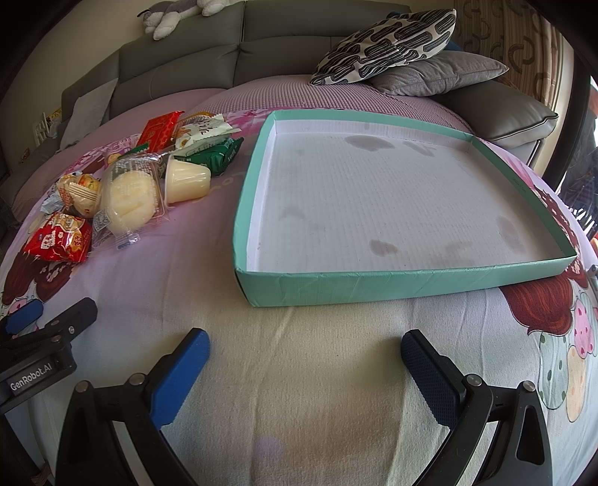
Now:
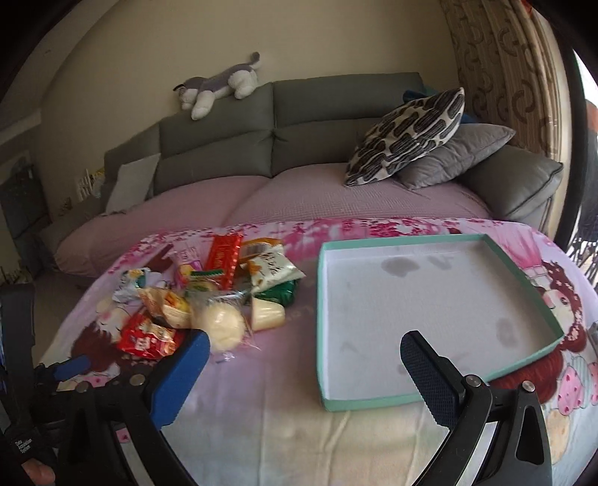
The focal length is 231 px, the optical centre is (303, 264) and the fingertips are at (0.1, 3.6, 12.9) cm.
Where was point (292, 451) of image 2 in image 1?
[199, 378]
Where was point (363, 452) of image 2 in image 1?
[317, 385]
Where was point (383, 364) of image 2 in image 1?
[347, 237]
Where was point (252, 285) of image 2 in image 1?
[175, 148]
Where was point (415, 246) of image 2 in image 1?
[389, 128]
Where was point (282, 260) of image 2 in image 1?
[218, 122]
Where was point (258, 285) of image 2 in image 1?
[182, 146]
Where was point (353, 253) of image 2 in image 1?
[310, 125]
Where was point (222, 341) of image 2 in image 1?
[126, 215]
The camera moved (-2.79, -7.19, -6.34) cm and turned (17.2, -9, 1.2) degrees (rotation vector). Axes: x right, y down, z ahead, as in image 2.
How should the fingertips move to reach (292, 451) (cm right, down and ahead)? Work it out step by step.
Same point in image 1: (199, 378)
Lens distortion: too large to triangulate
Depth by eye ~ 14.1 cm
Right of the camera ~ -0.8 cm
Down from the camera ~ 15.2 cm
From the fingertips = (right, down, depth) - fingertips = (-0.8, 15.2, 14.1) - (0.1, 3.6, 12.9) = (-0.9, 11.6, 1.2) cm
Would closing now pinch that exact spot? no
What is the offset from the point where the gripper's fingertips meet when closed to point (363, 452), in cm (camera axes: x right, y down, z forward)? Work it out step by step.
Same point in image 1: (317, 385)
Lens distortion: too large to triangulate
Depth by eye ~ 13.2 cm
Right of the camera ~ 4.8 cm
Down from the camera ~ 14.9 cm
From the fingertips = (right, down, depth) - fingertips = (4.8, 14.9, 13.2) - (0.1, 3.6, 12.9) = (4.7, 11.3, 0.3) cm
Would closing now pinch that exact spot? no
